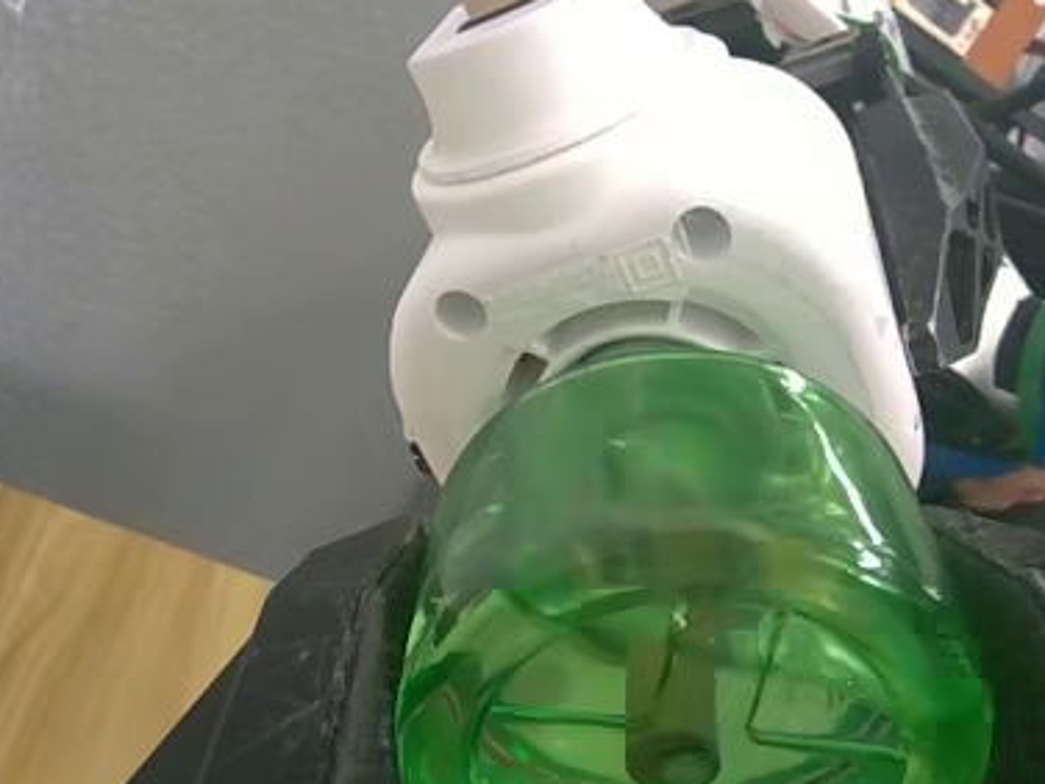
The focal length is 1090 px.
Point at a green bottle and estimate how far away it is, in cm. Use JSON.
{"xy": [696, 704], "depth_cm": 7.9}
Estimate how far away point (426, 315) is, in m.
0.114
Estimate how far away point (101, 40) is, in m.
0.604
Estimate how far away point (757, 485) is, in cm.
7.9
